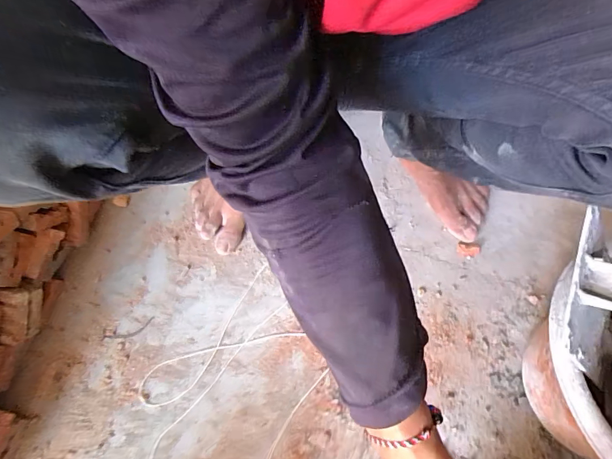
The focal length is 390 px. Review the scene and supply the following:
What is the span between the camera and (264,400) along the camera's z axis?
461 mm

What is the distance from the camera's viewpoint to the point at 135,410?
0.460 m

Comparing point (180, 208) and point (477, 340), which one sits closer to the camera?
point (477, 340)

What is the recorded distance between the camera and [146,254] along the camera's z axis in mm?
523

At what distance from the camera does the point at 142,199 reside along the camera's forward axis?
55.1 centimetres

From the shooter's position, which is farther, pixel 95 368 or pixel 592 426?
pixel 95 368

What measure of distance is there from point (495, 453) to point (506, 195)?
1.054 ft

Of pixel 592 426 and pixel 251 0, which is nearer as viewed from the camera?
pixel 251 0

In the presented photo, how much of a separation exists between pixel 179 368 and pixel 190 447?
0.088 meters

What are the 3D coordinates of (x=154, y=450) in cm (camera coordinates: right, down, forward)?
(-17.2, 25.2, 44.6)

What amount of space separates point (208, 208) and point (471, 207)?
1.156ft

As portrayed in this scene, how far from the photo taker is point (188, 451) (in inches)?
17.56

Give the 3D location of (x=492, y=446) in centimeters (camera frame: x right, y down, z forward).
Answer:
(20.9, 24.4, 44.5)

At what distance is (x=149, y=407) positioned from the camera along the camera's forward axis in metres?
0.462

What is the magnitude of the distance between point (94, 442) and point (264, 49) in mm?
473

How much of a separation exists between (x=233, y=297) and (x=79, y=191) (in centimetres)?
31.0

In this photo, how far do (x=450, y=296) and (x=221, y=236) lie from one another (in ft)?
1.013

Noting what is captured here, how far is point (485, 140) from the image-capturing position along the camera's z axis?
1.135 feet

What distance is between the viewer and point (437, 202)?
0.532 metres

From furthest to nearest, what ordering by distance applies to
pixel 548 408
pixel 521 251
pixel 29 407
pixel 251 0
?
pixel 521 251
pixel 29 407
pixel 548 408
pixel 251 0

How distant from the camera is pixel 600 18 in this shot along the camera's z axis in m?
0.243

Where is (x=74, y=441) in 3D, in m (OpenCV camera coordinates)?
(-0.265, 0.242, 0.447)

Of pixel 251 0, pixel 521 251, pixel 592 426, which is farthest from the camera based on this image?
pixel 521 251
